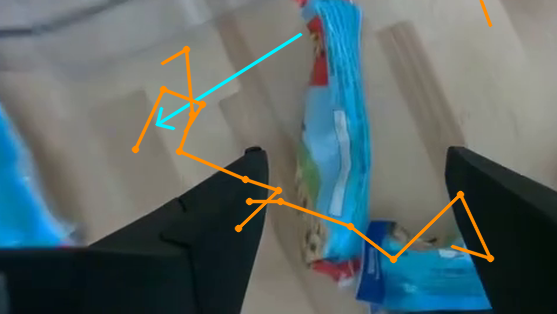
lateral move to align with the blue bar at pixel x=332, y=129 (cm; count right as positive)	-1.0
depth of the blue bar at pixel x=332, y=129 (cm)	15.6
